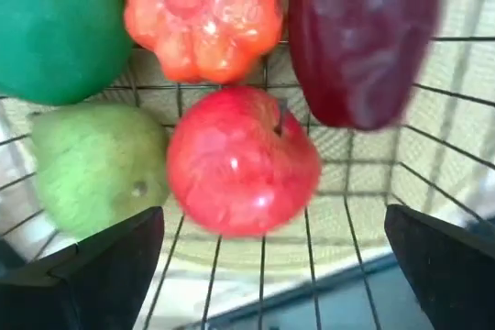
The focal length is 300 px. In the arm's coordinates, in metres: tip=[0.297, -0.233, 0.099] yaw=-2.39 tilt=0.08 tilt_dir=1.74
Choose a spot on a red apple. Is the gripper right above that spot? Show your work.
Red apple: pixel (244, 160)
Going straight down, the gripper lands at: (273, 192)
Gap right in the image ≈ -0.013 m
Gap up in the image ≈ 0.012 m
Image right, in the arm's axes = (cos(yaw), sin(yaw)) = (cos(-2.39), sin(-2.39)) = (-0.731, -0.683)
Image up, in the arm's axes = (-sin(yaw), cos(yaw)) = (0.683, -0.731)
Move = gap right × image right + gap up × image up = -0.013 × (-0.731, -0.683) + 0.012 × (0.683, -0.731) = (0.018, 0.000) m
Goal = tip + move = (0.297, -0.233) + (0.018, 0.000) = (0.315, -0.233) m
Distance to move = √(0.018² + 0.000²) = 0.018 m
Lined up (within 0.02 m)? 0.018 < 0.02, so yes
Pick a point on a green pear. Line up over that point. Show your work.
Green pear: pixel (98, 170)
Going straight down, the gripper lands at: (273, 192)
Gap right in the image ≈ -0.088 m
Gap up in the image ≈ 0.001 m
Image right, in the arm's axes = (cos(yaw), sin(yaw)) = (cos(-2.39), sin(-2.39)) = (-0.731, -0.683)
Image up, in the arm's axes = (-sin(yaw), cos(yaw)) = (0.683, -0.731)
Move = gap right × image right + gap up × image up = -0.088 × (-0.731, -0.683) + 0.001 × (0.683, -0.731) = (0.065, 0.059) m
Goal = tip + move = (0.297, -0.233) + (0.065, 0.059) = (0.362, -0.174) m
Distance to move = √(0.065² + 0.059²) = 0.088 m
Lined up before moving (within 0.02 m)? 0.088 ≥ 0.02, so no
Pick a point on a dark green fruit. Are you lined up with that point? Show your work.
Dark green fruit: pixel (43, 46)
Going straight down, the gripper lands at: (273, 192)
Gap right in the image ≈ -0.103 m
Gap up in the image ≈ 0.059 m
Image right, in the arm's axes = (cos(yaw), sin(yaw)) = (cos(-2.39), sin(-2.39)) = (-0.731, -0.683)
Image up, in the arm's axes = (-sin(yaw), cos(yaw)) = (0.683, -0.731)
Move = gap right × image right + gap up × image up = -0.103 × (-0.731, -0.683) + 0.059 × (0.683, -0.731) = (0.116, 0.027) m
Goal = tip + move = (0.297, -0.233) + (0.116, 0.027) = (0.413, -0.206) m
Distance to move = √(0.116² + 0.027²) = 0.119 m
Lined up (within 0.02 m)? 0.119 ≥ 0.02, so no
